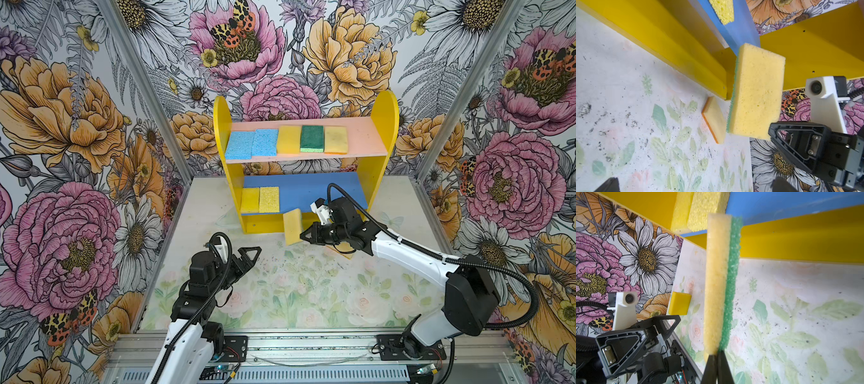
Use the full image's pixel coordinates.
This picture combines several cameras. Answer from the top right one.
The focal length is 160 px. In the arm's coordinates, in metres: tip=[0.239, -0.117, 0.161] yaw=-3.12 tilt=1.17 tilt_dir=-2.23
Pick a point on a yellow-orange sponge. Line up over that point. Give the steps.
Yellow-orange sponge: pixel (714, 120)
Going straight down, the gripper lands at: (578, 174)
Gap right in the image ≈ 0.302 m
Gap up in the image ≈ 0.103 m
Image right, in the arm's axes = (cos(yaw), sin(yaw)) = (cos(-3.12), sin(-3.12)) = (-1.000, -0.022)
Image up, in the arm's axes = (-sin(yaw), cos(yaw)) = (0.022, -1.000)
Move = gap right × image right + gap up × image up = 0.302 × (-1.000, -0.022) + 0.103 × (0.022, -1.000) = (-0.300, -0.110) m
Target = tip + move = (0.239, -0.117) + (-0.300, -0.110) = (-0.061, -0.227) m
Distance to move = √((-0.300)² + (-0.110)²) = 0.320 m
Lined up already (within 0.02 m)? 0.320 ≥ 0.02, so no
